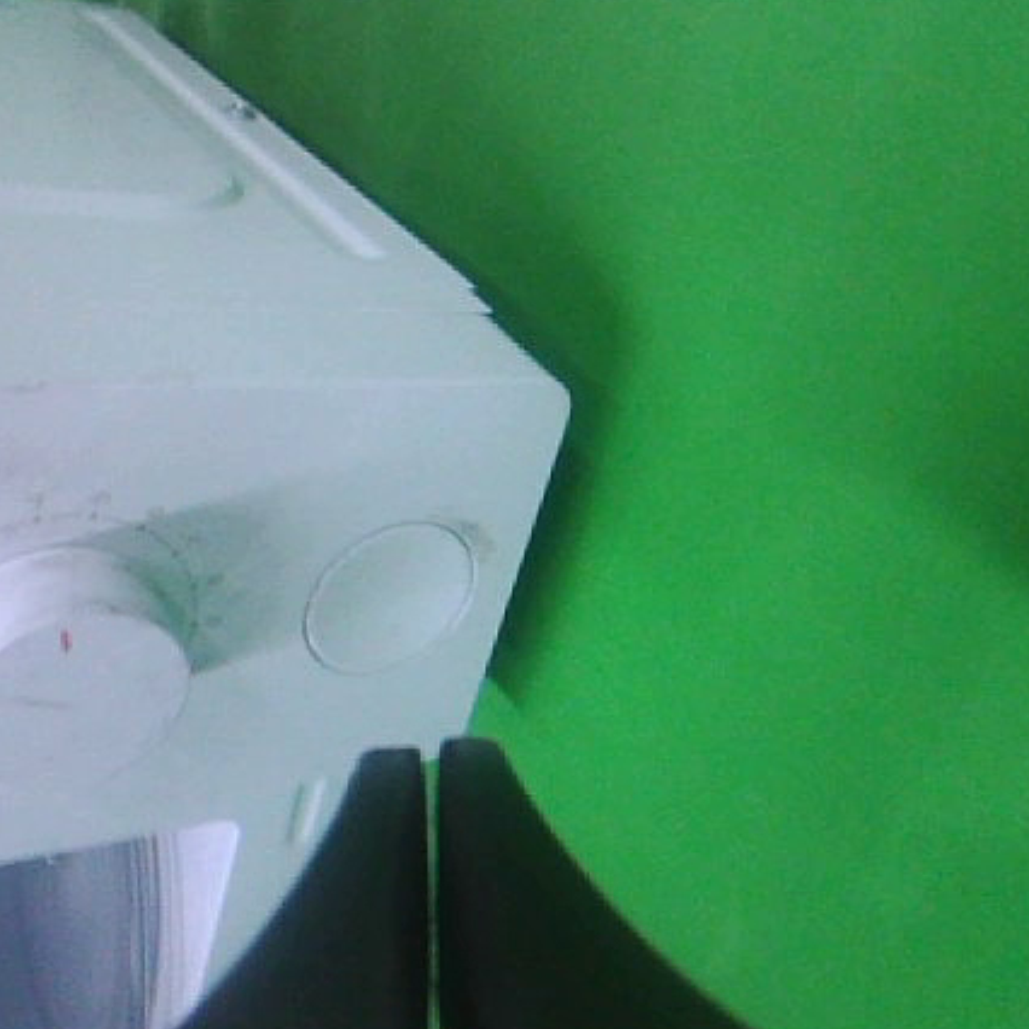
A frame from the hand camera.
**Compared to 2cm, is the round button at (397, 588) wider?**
yes

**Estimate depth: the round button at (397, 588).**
Its depth is about 22.4cm.

